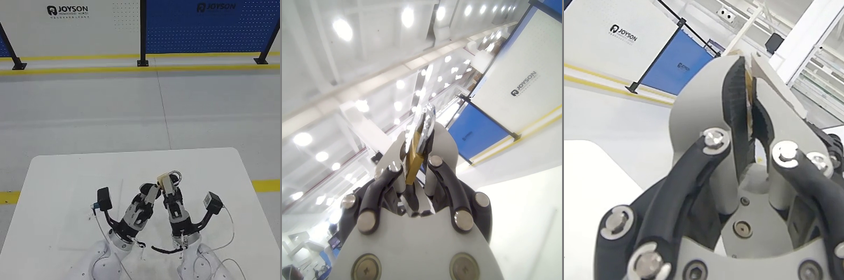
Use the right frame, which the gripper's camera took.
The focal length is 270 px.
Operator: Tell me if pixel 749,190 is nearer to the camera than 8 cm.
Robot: no
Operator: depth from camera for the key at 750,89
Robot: 14.0 cm
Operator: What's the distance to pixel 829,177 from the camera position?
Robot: 9.3 cm
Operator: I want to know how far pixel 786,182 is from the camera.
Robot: 9.8 cm
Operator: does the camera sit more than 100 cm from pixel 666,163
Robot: yes
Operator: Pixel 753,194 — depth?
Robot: 15.0 cm
